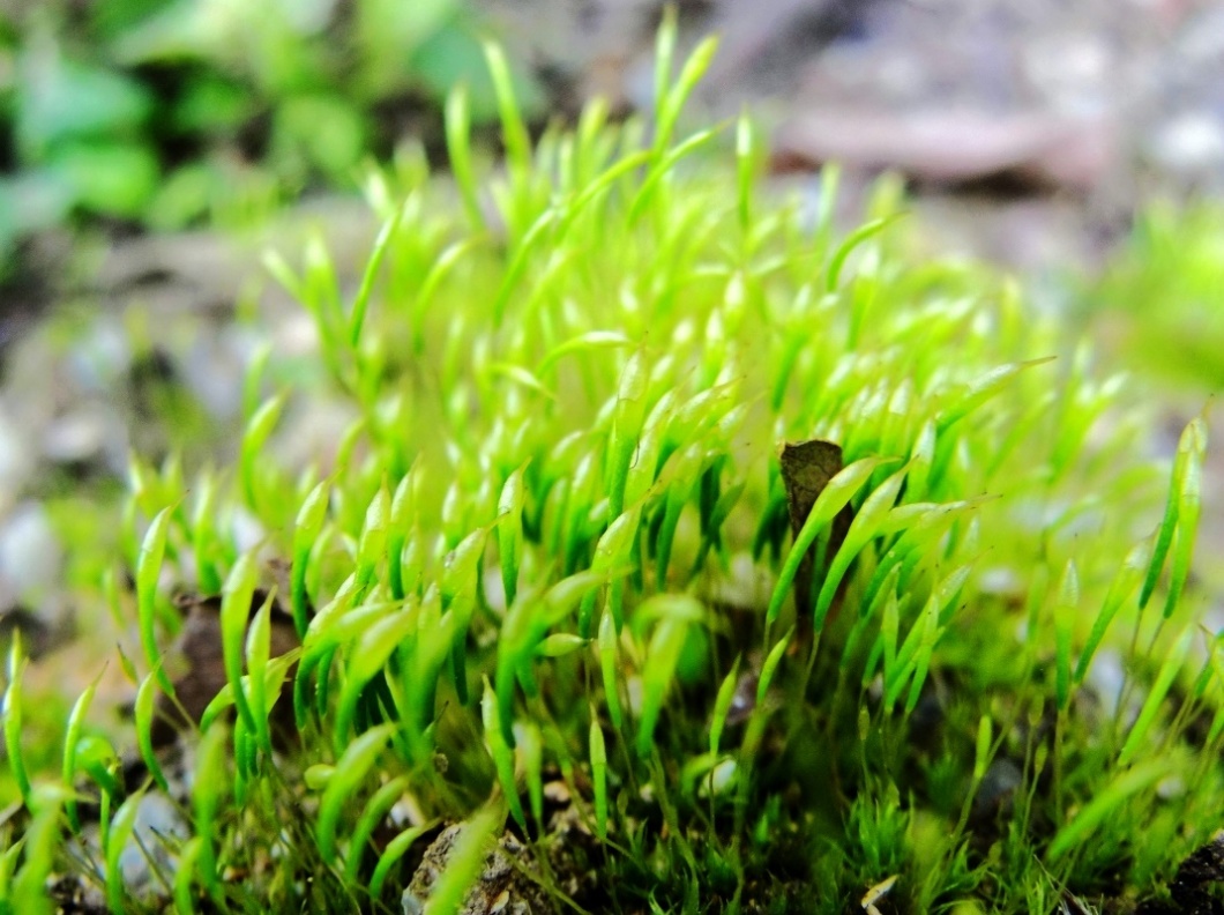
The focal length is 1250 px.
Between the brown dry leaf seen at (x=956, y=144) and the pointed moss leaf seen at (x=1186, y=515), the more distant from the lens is the brown dry leaf.
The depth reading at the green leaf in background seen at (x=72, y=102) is 2.3 in.
